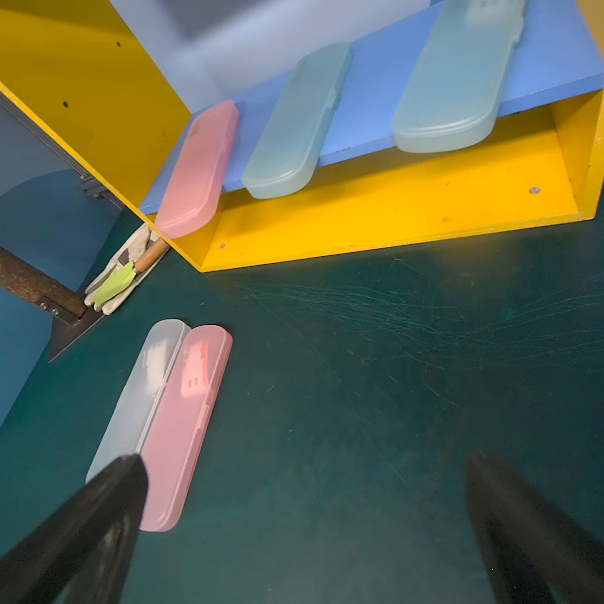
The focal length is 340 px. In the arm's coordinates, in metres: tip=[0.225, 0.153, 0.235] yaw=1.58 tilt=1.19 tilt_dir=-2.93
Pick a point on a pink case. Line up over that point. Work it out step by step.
Pink case: pixel (173, 441)
Going straight down, the gripper lands at: (442, 543)
Gap right in the image ~ -0.274 m
Gap up in the image ~ 0.096 m
Image right, in the arm's axes = (cos(yaw), sin(yaw)) = (cos(1.58), sin(1.58)) = (-0.009, 1.000)
Image up, in the arm's axes = (-sin(yaw), cos(yaw)) = (-1.000, -0.009)
Move = gap right * image right + gap up * image up = -0.274 * (-0.009, 1.000) + 0.096 * (-1.000, -0.009) = (-0.094, -0.275) m
Goal = tip + move = (0.225, 0.153) + (-0.094, -0.275) = (0.131, -0.122) m
Distance to move = sqrt((-0.094)**2 + (-0.275)**2) = 0.291 m
Lined up before the move (within 0.02 m)? 0.291 >= 0.02, so no
